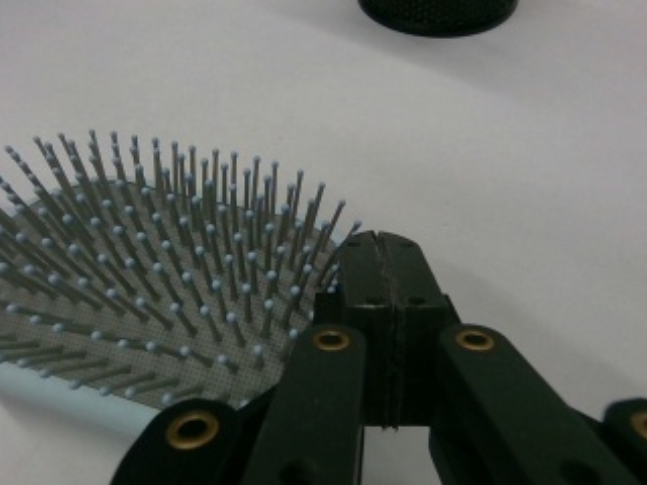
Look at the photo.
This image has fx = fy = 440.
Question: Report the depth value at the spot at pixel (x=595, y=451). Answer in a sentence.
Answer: The spot at pixel (x=595, y=451) has a depth from the camera of 1.8 in.

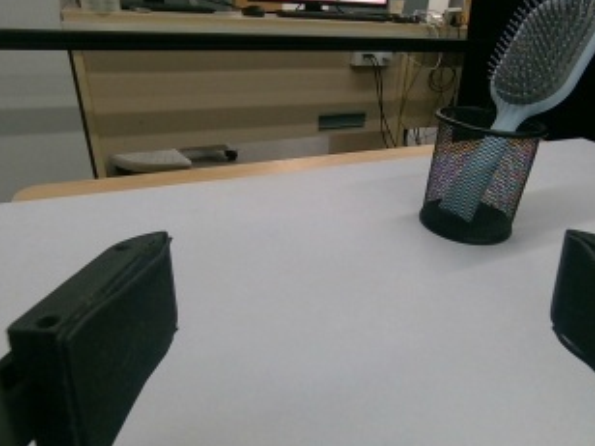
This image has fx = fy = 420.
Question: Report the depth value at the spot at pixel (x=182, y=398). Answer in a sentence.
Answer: The spot at pixel (x=182, y=398) has a depth from the camera of 8.2 in.

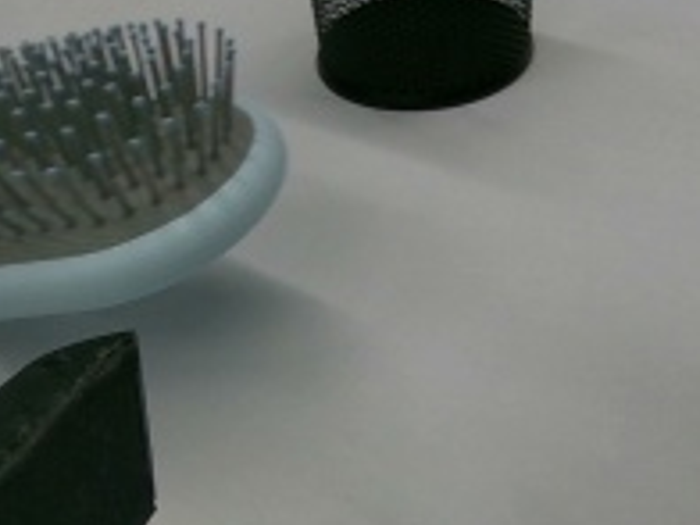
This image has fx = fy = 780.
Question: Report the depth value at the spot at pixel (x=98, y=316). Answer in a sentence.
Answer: The spot at pixel (x=98, y=316) has a depth from the camera of 8.6 in.

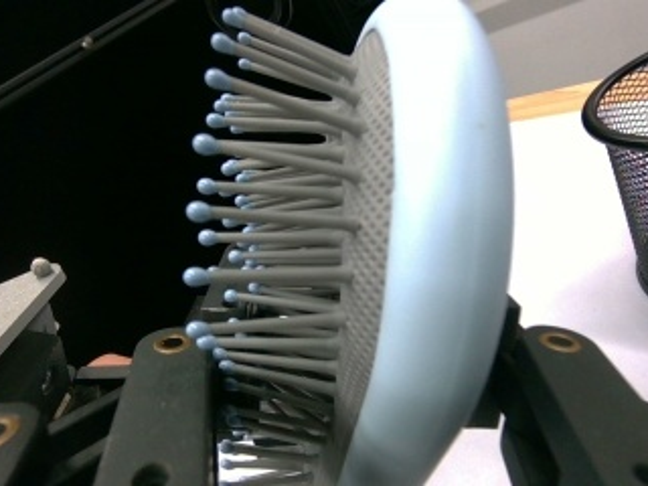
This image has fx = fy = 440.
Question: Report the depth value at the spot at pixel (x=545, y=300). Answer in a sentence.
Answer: The spot at pixel (x=545, y=300) has a depth from the camera of 9.8 in.

